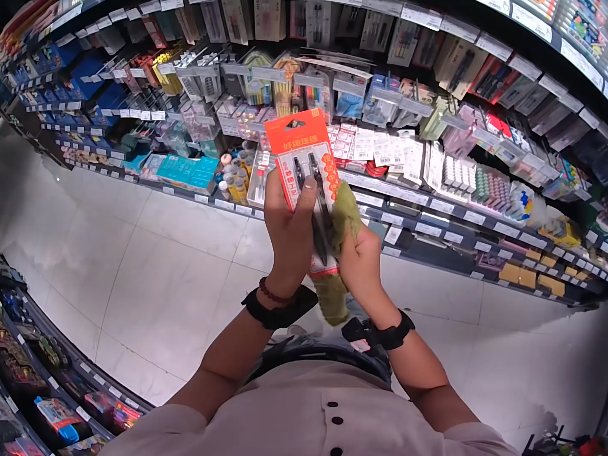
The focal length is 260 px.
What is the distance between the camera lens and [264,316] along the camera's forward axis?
30.6 centimetres

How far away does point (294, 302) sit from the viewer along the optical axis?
0.338 m

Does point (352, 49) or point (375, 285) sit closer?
point (375, 285)

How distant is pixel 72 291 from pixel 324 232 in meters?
1.998

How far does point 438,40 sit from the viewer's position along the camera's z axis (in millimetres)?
518

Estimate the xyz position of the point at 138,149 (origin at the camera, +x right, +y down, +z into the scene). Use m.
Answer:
(-1.049, -0.494, 1.344)

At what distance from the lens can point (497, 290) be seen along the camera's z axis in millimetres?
1271

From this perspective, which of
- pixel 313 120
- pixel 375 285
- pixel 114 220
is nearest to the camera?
pixel 313 120

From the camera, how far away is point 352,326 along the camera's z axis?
1.180ft

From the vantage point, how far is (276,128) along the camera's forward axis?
0.278m

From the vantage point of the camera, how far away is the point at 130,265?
1.440 metres

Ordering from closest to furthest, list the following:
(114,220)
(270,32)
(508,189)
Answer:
(270,32), (508,189), (114,220)

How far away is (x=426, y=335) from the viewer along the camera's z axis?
1313 millimetres

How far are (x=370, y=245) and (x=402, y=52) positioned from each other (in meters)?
0.584

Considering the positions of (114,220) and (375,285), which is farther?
(114,220)

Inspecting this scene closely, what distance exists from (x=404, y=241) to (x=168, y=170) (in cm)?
139.2

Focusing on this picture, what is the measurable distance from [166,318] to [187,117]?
3.747 ft

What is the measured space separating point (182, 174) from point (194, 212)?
316 mm

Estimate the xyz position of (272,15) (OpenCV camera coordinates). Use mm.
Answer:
(-91, -596, 546)

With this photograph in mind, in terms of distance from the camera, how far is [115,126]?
3.747 feet

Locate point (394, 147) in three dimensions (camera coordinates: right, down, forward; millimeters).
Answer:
(308, -274, 818)

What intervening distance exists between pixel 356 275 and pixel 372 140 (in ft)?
2.215
